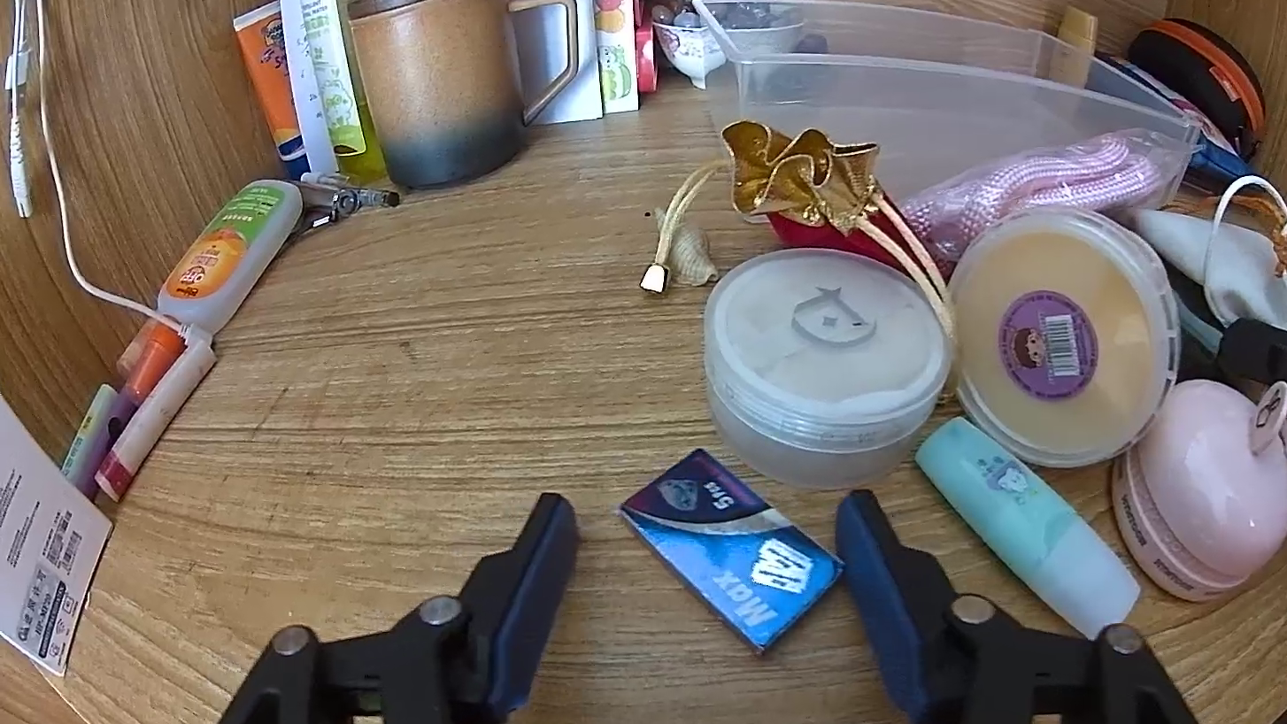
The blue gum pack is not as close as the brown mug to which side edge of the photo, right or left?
Left

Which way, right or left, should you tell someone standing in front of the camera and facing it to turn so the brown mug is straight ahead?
Right

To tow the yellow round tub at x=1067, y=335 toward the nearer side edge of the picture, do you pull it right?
Yes

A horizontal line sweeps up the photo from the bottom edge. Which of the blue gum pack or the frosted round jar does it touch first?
The blue gum pack

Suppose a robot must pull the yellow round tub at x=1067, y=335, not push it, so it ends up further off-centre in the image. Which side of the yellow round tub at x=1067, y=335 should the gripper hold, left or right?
Right

